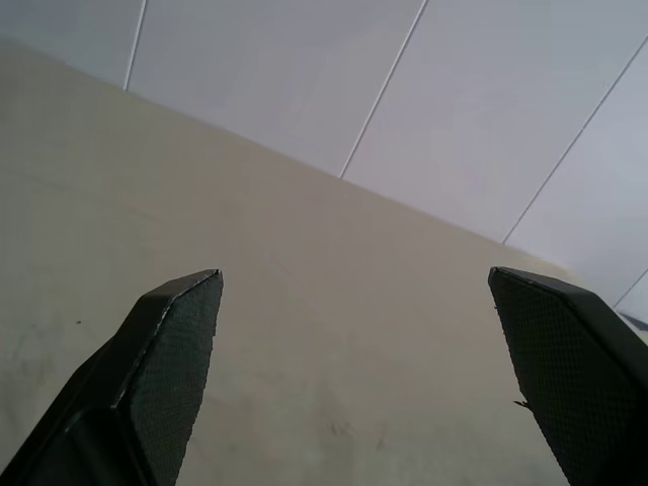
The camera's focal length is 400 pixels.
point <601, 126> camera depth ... 29.8 inches
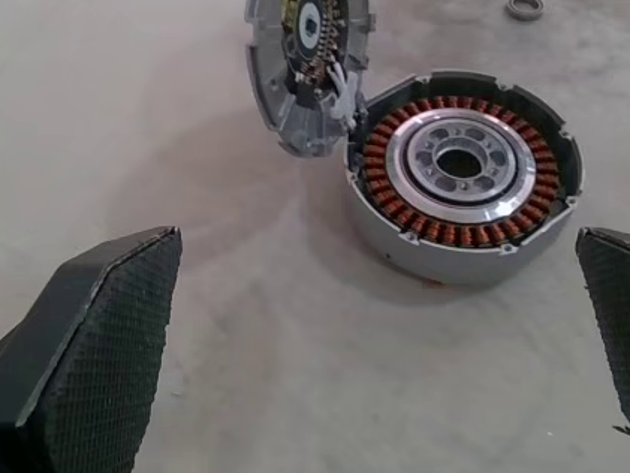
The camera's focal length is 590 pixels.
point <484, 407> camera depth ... 7.9 inches
